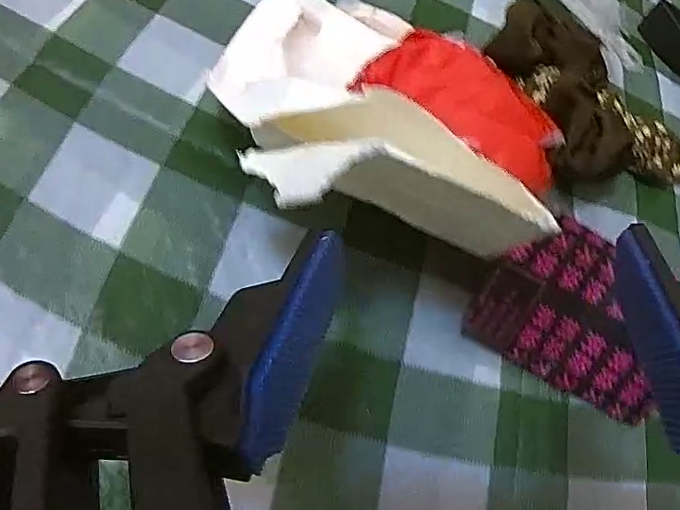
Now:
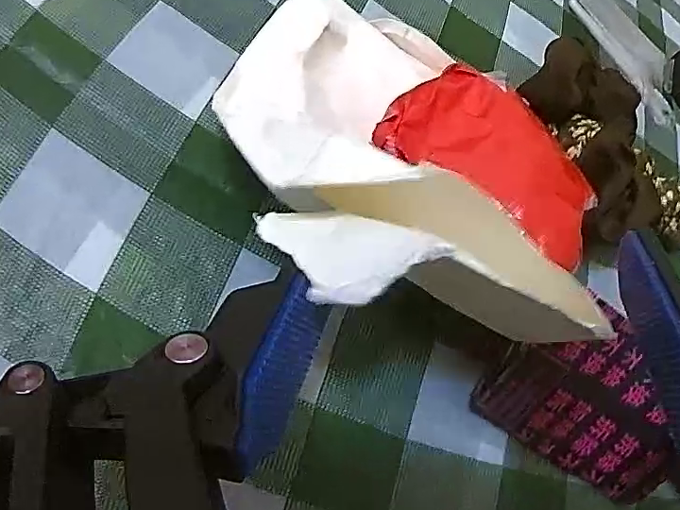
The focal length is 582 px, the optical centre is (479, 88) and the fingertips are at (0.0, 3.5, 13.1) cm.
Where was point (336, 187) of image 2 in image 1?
[297, 115]
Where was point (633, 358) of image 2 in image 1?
[609, 273]
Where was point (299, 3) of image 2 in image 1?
out of view
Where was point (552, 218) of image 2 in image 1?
[510, 147]
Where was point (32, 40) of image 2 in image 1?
[52, 56]
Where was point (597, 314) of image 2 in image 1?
[542, 210]
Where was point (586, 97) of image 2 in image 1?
[546, 49]
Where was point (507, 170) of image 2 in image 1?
[466, 111]
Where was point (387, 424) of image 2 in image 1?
[383, 349]
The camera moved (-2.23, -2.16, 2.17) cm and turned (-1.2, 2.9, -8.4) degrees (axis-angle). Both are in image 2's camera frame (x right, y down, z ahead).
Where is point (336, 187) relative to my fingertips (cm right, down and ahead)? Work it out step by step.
Same point in image 1: (297, 115)
Lens distortion: small
Corrected for the turn = (297, 115) rotated by (1.2, -2.9, 8.4) degrees = (263, 74)
Disparity in y = 74 - 187 = -113 px
Pixels from centre = 74 - 88 = -14 px
Depth = (focal length × move down - pixels from centre × move ahead) / disparity = (582 × (-2.16) - (-14) × 2.17) / (-113) = (-1257.12 - (-30.38)) / (-113) = -1226.74 / (-113) = 10.9 cm
Right of the camera = (x - centre x) × depth / focal length = (336 - 479) × 10.9 / 582 = -2.7 cm
Down from the camera = (y - centre y) × depth / focal length = (187 - 88) × 10.9 / 582 = 1.9 cm
Offset = (right, down, depth) - fingertips = (-2.7, 1.9, 10.9) - (0.0, 3.5, 13.1) = (-2.7, -1.6, -2.2) cm
Between the fingers? no
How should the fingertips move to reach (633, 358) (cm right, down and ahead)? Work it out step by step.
Same point in image 1: (609, 273)
Lens distortion: too large to triangulate
Depth by eye ≈ 15.6 cm
Right of the camera ≈ 4.6 cm
Down from the camera ≈ 8.0 cm
Offset = (right, down, depth) - fingertips = (4.6, 8.0, 15.6) - (0.0, 3.5, 13.1) = (4.6, 4.5, 2.5) cm
Between the fingers? no
